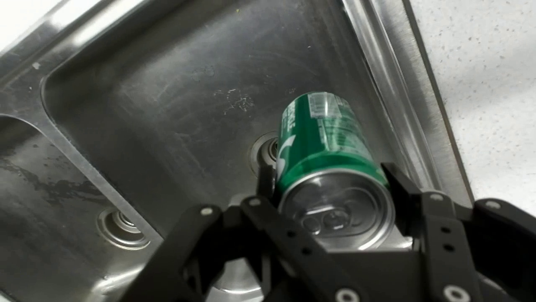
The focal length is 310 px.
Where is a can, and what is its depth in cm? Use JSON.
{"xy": [330, 180], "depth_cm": 13.4}
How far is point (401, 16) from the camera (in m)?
0.27
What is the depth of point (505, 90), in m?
0.30
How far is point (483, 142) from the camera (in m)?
0.33
